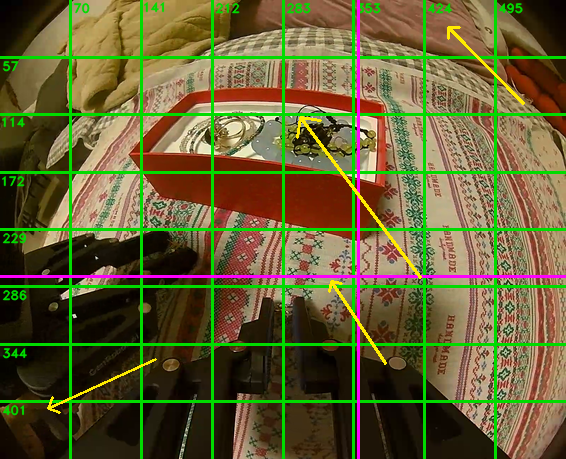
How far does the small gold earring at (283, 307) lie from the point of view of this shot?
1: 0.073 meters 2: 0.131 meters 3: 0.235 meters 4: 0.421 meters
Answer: 2
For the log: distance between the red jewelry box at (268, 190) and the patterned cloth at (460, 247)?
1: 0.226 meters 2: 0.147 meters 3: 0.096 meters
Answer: 2
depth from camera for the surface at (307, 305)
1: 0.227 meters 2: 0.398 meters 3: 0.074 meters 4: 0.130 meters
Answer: 4
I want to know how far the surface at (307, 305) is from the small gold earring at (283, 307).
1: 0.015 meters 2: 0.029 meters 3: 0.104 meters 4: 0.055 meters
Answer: 1
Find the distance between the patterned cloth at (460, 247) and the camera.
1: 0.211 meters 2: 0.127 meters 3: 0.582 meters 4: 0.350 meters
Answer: 2
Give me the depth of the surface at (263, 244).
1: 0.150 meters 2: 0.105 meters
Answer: 1
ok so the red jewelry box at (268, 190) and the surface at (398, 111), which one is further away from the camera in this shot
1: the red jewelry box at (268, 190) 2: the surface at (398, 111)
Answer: 2
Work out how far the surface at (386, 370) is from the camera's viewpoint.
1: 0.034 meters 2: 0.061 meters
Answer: 2
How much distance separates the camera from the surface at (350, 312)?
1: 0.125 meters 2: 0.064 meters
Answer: 1
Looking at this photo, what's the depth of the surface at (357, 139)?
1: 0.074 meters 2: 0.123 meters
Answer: 2
